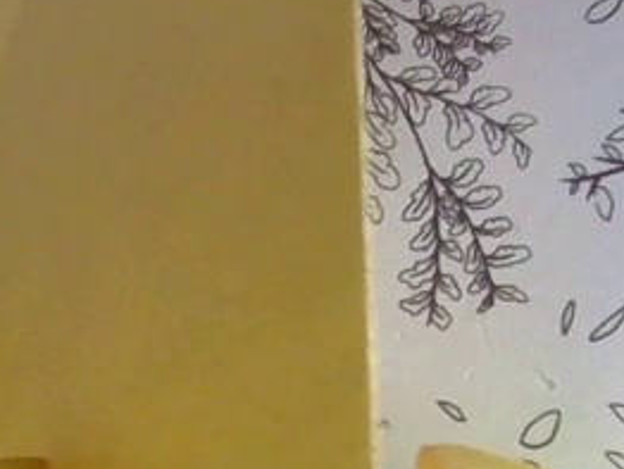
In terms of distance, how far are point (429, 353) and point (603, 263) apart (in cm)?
2.2

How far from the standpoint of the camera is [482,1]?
0.116 m

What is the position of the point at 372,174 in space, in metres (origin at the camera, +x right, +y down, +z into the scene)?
(0.007, -0.007, 0.115)

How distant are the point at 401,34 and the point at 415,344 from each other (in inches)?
1.51

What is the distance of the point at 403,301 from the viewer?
0.112 meters

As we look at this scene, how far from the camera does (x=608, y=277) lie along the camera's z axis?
108 mm

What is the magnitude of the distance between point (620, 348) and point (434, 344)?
0.066 ft

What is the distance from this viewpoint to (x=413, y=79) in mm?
116

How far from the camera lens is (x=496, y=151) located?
11.3 cm

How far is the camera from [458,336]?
0.110 metres

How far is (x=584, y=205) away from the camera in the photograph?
11.0 cm

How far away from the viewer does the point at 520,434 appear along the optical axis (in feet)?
0.352

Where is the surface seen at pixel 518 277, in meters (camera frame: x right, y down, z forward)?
(0.023, 0.005, 0.110)

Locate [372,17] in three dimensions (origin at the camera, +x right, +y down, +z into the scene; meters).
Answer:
(0.008, -0.028, 0.118)

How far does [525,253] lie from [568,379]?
0.58 inches

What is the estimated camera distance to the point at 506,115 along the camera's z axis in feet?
0.372
